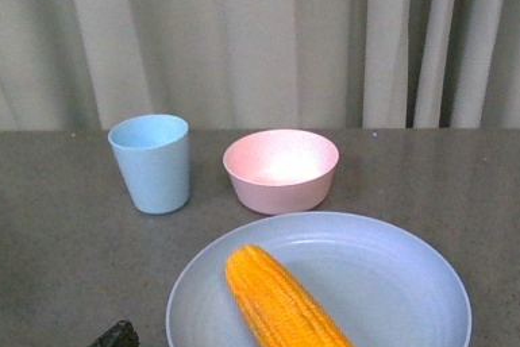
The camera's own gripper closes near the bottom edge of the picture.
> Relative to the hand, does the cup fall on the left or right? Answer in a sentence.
Aligning the TCP with the cup requires a shift to the left.
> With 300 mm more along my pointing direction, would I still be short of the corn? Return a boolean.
False
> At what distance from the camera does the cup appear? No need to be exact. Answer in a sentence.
The photo places the cup at a depth of 512 mm.
